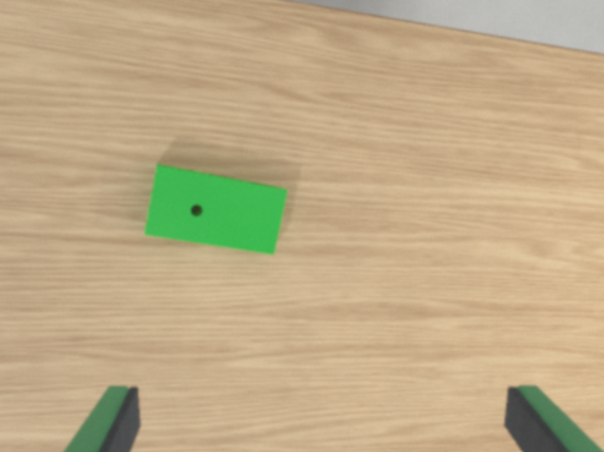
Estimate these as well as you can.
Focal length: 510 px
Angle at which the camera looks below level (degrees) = 70
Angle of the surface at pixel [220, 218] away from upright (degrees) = 90
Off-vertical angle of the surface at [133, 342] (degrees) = 90
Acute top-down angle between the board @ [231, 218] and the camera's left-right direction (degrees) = 13
